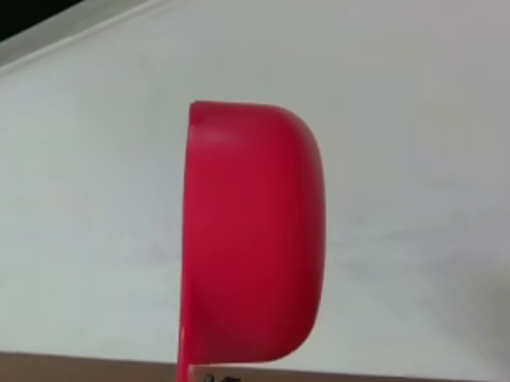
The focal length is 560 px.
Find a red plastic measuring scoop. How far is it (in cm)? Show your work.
Location: (254, 195)
Edge pixels: (248, 362), (258, 105)
Size in the image = √((258 - 248)² + (362 - 105)²) = 257 px
Physical size ≈ 4.7 cm
Depth = focal length · physical size / size in the image = 560 · 4.7 / 257 = 10.2 cm
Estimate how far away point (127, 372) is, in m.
0.671
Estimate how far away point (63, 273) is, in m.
0.657
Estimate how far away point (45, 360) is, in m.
0.777
